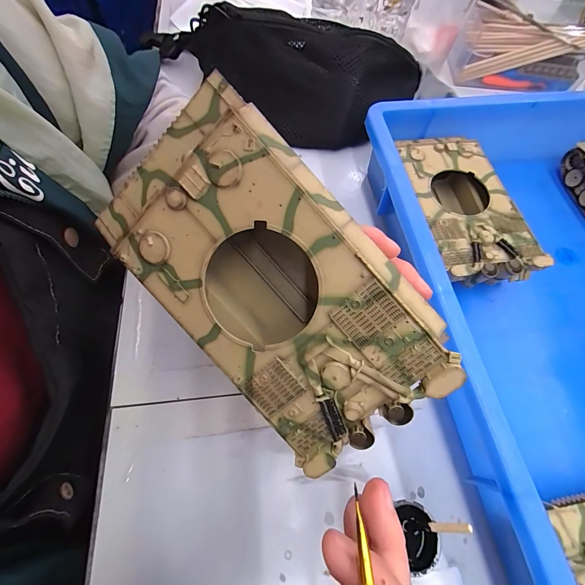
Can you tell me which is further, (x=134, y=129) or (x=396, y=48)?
(x=396, y=48)

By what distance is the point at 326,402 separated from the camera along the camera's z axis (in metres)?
0.144

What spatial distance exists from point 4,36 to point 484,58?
539mm

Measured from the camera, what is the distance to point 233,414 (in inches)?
9.74

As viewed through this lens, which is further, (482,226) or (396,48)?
(396,48)

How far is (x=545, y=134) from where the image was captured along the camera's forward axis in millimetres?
365

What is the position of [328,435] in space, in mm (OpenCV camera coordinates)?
(18, 70, 151)

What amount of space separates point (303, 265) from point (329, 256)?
39mm

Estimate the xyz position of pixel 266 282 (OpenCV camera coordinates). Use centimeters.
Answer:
(-1.5, -0.6, 17.9)

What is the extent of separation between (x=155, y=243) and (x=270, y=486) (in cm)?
19.3

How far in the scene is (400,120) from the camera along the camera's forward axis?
324 millimetres

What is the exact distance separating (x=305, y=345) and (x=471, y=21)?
0.551 meters

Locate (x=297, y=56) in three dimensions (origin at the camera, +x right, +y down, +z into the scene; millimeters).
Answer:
(5, -261, 340)

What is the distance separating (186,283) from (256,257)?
44 mm

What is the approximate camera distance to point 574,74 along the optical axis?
1.475ft

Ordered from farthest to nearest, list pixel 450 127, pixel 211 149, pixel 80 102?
pixel 450 127 → pixel 80 102 → pixel 211 149

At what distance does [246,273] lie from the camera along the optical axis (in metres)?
0.179

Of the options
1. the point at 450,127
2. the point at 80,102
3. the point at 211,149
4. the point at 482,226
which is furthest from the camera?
the point at 450,127

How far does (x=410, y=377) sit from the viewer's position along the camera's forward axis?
139 millimetres

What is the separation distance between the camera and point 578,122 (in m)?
0.359

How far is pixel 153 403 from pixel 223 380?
0.190ft

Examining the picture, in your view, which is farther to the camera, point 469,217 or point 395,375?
point 469,217

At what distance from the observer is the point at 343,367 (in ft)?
0.462
